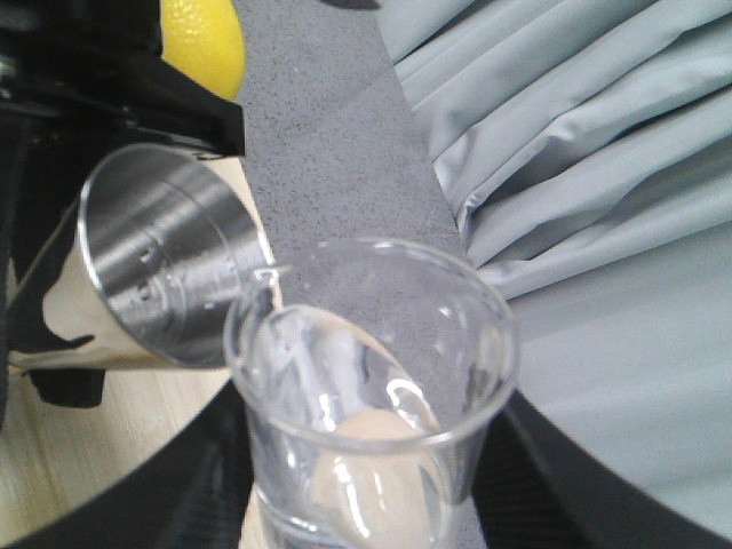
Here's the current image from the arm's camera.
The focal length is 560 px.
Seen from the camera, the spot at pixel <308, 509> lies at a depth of 11.2 centimetres.
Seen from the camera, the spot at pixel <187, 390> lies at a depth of 25.4 centimetres.
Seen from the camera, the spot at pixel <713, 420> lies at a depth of 49.6 centimetres.
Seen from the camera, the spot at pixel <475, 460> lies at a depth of 10.8 centimetres.
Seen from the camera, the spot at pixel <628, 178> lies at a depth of 49.3 centimetres.
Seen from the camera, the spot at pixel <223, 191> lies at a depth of 12.9 centimetres.
